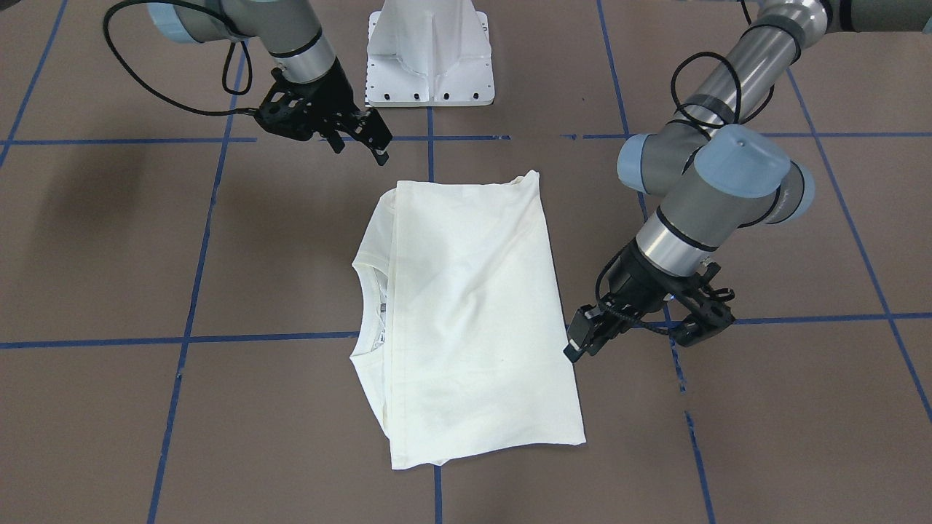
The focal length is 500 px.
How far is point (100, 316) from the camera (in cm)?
81.9
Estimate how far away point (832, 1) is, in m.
0.683
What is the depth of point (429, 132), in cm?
100.7
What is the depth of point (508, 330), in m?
0.833
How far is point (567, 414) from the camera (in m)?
0.770
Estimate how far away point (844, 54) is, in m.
1.153
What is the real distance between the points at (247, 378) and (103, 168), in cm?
51.0
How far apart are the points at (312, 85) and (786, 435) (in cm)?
87.2
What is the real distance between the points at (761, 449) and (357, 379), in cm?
63.9
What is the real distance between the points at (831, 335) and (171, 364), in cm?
109.1
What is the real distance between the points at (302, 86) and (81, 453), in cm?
62.1
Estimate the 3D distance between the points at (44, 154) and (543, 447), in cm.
103.9
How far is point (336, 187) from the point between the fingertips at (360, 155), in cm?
15.5
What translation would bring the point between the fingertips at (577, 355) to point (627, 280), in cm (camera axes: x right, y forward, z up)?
3.1, -11.5, 10.3
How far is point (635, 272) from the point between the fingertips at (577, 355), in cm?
16.4
